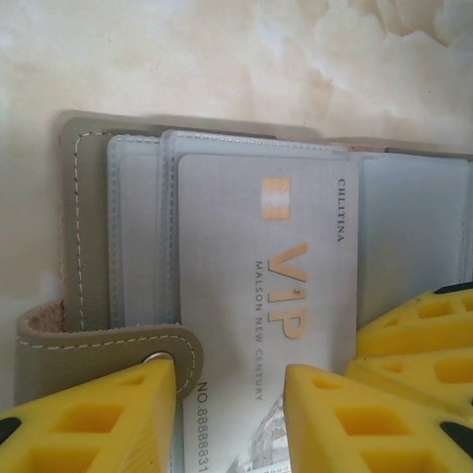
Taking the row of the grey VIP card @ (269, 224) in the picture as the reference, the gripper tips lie below it.
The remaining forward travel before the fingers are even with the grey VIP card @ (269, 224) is 27 mm.
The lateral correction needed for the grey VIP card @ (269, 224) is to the right.
